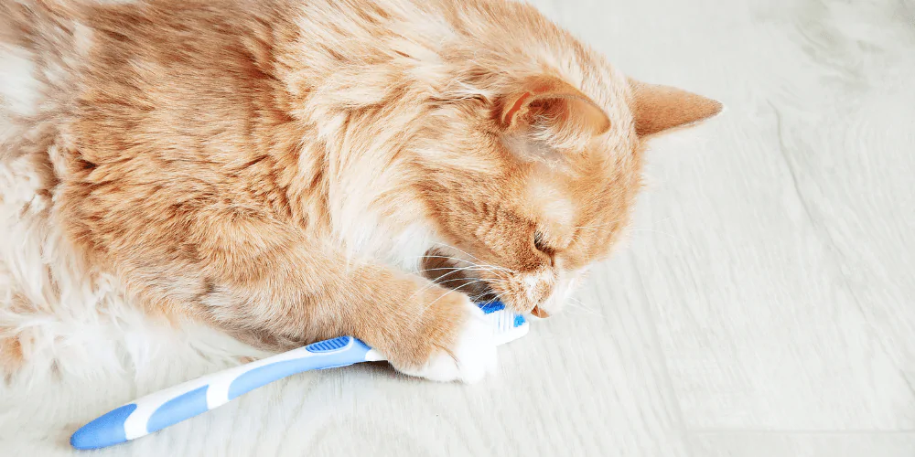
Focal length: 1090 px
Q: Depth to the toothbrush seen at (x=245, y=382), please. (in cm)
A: 43.8 centimetres
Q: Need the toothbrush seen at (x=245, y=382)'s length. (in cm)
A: 18.3 centimetres
